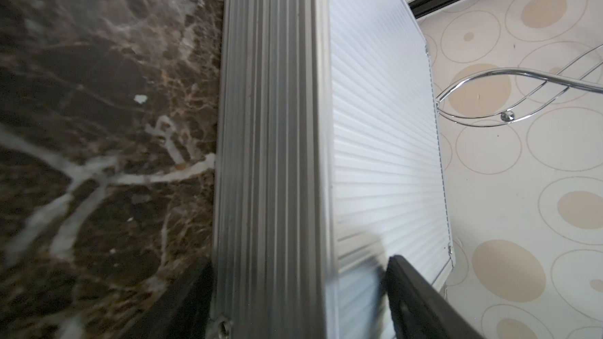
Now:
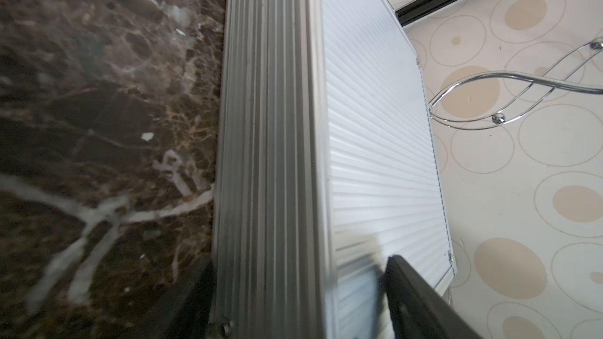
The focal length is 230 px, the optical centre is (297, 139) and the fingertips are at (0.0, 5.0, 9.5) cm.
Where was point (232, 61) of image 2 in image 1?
[233, 38]
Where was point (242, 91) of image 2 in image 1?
[243, 71]
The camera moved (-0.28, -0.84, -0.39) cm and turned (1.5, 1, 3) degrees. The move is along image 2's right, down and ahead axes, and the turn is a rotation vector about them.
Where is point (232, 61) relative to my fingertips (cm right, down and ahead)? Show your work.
In image 1: (233, 38)
Lens distortion: small, but non-square pixels can throw off triangulation
Depth: about 12.0 cm
Right of the camera: about -3.4 cm
Down from the camera: about -3.8 cm
Offset = (right, down, depth) - fingertips = (-3.4, -3.8, 12.0) - (0.0, 5.0, 9.5) = (-3.4, -8.8, 2.5) cm
If I closed now, would that point be between the fingertips? no
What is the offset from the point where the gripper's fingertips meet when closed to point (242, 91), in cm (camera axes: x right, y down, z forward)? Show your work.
In image 1: (243, 71)
Lens distortion: small, but non-square pixels can throw off triangulation
Depth: about 10.6 cm
Right of the camera = (x - centre x) * depth / focal length = (242 - 297) * 10.6 / 230 = -2.5 cm
Down from the camera = (y - centre y) * depth / focal length = (91 - 139) * 10.6 / 230 = -2.2 cm
Offset = (right, down, depth) - fingertips = (-2.5, -2.2, 10.6) - (0.0, 5.0, 9.5) = (-2.5, -7.2, 1.1) cm
If I closed now, would that point be between the fingertips? no
